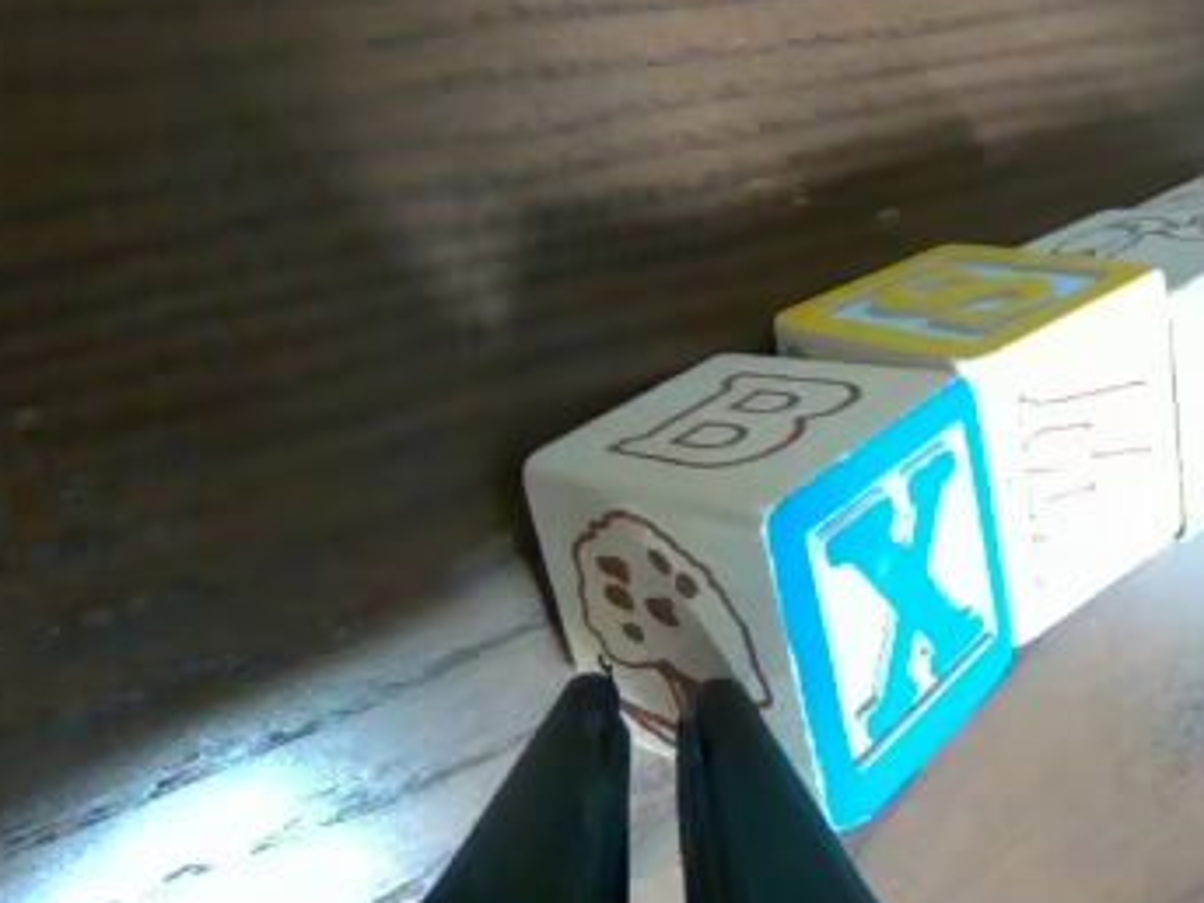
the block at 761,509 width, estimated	1.6 inches
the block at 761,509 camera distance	3.3 inches
